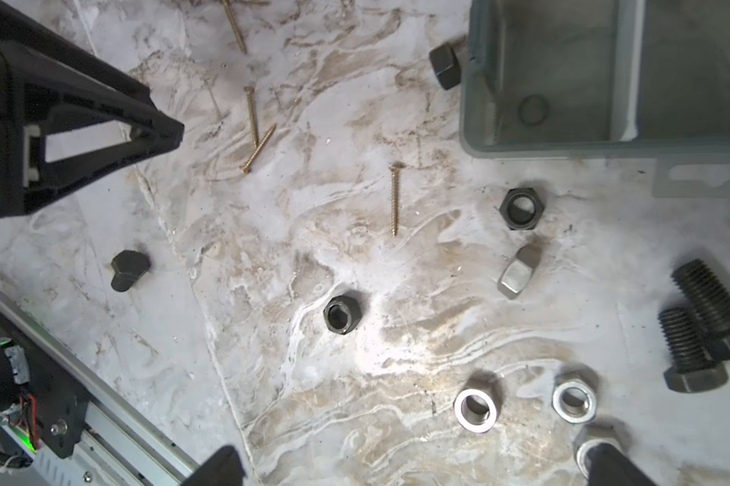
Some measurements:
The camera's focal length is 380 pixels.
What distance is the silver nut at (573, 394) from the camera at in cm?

Approximately 20.3 centimeters.

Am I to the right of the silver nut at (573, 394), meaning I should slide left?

no

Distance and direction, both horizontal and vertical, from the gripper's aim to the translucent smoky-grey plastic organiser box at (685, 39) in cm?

It needs 12.8 centimeters right and 9.0 centimeters up.

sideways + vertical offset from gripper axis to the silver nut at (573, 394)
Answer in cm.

It's 8.5 centimeters right and 6.9 centimeters down in the gripper's frame.

